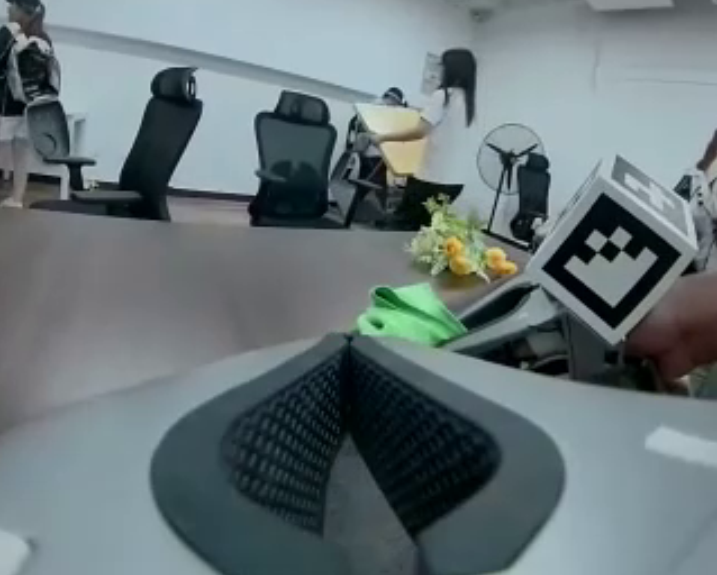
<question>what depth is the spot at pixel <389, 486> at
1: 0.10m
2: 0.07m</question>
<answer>1</answer>
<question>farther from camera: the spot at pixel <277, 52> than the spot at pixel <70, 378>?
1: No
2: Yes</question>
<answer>2</answer>
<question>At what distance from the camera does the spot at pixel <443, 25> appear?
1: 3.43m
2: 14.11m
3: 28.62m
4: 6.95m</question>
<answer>1</answer>
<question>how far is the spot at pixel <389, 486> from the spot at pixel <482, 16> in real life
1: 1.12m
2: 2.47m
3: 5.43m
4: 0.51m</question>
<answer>3</answer>
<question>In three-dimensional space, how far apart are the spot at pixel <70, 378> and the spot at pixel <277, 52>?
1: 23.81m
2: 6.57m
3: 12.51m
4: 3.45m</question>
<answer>4</answer>
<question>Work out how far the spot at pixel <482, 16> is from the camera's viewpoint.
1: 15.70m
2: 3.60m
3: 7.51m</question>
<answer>2</answer>
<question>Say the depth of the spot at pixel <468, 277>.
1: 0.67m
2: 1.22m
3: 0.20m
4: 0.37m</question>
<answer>1</answer>
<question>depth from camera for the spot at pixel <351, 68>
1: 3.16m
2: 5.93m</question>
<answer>1</answer>
